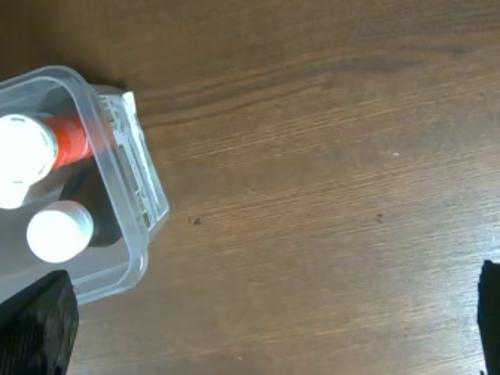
How wide do my fingers need to spread to hold the white cap at (61, 223)?

Approximately 3.5 cm

What depth does the camera see the white cap at (61, 223) at?

Approximately 25.5 cm

